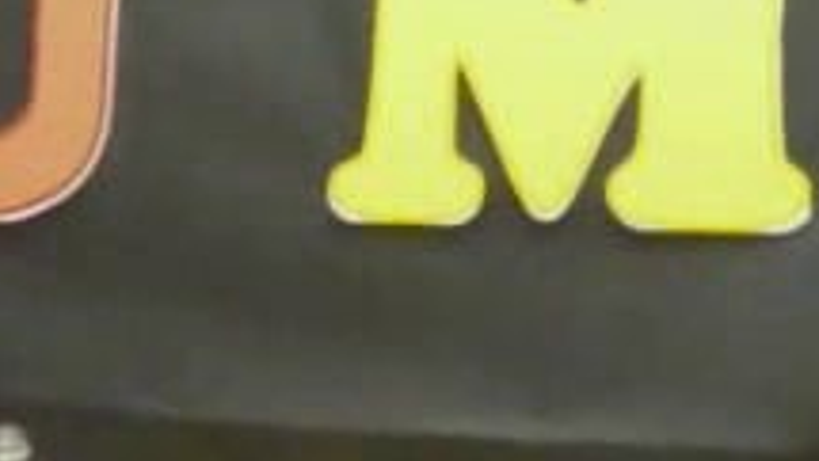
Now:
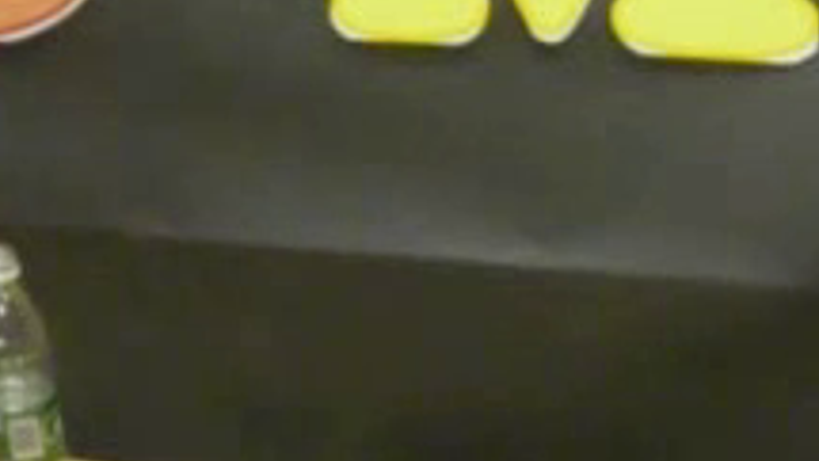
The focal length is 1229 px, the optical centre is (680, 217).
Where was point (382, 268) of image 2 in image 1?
[390, 440]
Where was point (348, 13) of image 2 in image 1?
[346, 195]
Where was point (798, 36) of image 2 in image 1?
[789, 205]
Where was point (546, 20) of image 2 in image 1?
[541, 199]
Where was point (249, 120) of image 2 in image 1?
[252, 300]
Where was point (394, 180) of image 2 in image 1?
[397, 358]
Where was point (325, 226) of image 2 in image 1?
[332, 400]
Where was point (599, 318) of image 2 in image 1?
out of view
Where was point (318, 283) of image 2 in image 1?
[326, 456]
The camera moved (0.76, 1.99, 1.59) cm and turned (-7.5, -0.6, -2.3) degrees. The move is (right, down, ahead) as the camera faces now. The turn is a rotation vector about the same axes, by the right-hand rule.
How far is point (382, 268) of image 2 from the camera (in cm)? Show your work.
Same point in image 1: (390, 440)
Lens distortion: too large to triangulate
Depth: about 90.4 cm
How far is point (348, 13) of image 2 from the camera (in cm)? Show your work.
Same point in image 1: (346, 195)
Lens distortion: too large to triangulate
Depth: about 87.3 cm
